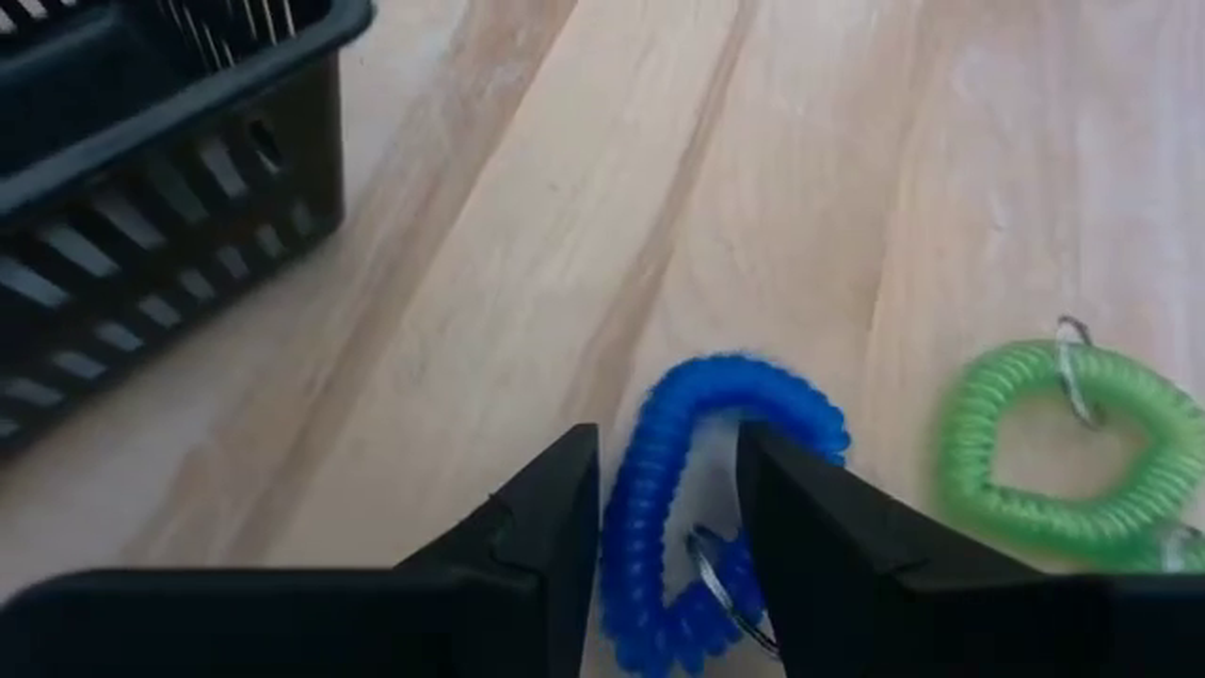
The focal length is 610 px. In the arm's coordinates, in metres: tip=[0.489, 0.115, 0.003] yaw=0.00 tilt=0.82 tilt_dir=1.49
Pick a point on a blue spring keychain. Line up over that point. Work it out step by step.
Blue spring keychain: pixel (706, 494)
Where the gripper would land: (664, 445)
Gap right in the image: about 0.008 m
Gap up in the image: about -0.007 m
Image right, in the arm's axes = (cos(yaw), sin(yaw)) = (cos(0.00), sin(0.00)) = (1.000, 0.000)
Image up, in the arm's axes = (-sin(yaw), cos(yaw)) = (0.000, 1.000)
Move = gap right * image right + gap up * image up = 0.008 * (1.000, 0.000) + (-0.007) * (0.000, 1.000) = (0.008, -0.007) m
New position = tip + move = (0.489, 0.115) + (0.008, -0.007) = (0.497, 0.108) m
Length of the move = sqrt(0.008^2 + (-0.007)^2) = 0.011 m
Lined up before moving (within 0.02 m)? 0.011 < 0.02, so yes
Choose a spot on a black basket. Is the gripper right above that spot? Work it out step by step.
Black basket: pixel (153, 132)
Where the gripper would land: (664, 445)
Gap right in the image: about -0.070 m
Gap up in the image: about 0.024 m
Image right, in the arm's axes = (cos(yaw), sin(yaw)) = (cos(0.00), sin(0.00)) = (1.000, 0.000)
Image up, in the arm's axes = (-sin(yaw), cos(yaw)) = (0.000, 1.000)
Move = gap right * image right + gap up * image up = -0.070 * (1.000, 0.000) + 0.024 * (0.000, 1.000) = (-0.070, 0.024) m
New position = tip + move = (0.489, 0.115) + (-0.070, 0.024) = (0.419, 0.139) m
Length of the move = sqrt((-0.070)^2 + 0.024^2) = 0.074 m
Lined up (within 0.02 m)? 0.074 >= 0.02, so no
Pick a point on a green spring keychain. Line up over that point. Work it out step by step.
Green spring keychain: pixel (1064, 449)
Where the gripper would land: (664, 445)
Gap right in the image: about 0.080 m
Gap up in the image: about 0.002 m
Image right, in the arm's axes = (cos(yaw), sin(yaw)) = (cos(0.00), sin(0.00)) = (1.000, 0.000)
Image up, in the arm's axes = (-sin(yaw), cos(yaw)) = (0.000, 1.000)
Move = gap right * image right + gap up * image up = 0.080 * (1.000, 0.000) + 0.002 * (0.000, 1.000) = (0.080, 0.002) m
New position = tip + move = (0.489, 0.115) + (0.080, 0.002) = (0.569, 0.117) m
Length of the move = sqrt(0.080^2 + 0.002^2) = 0.080 m
Lined up before moving (within 0.02 m)? 0.080 >= 0.02, so no
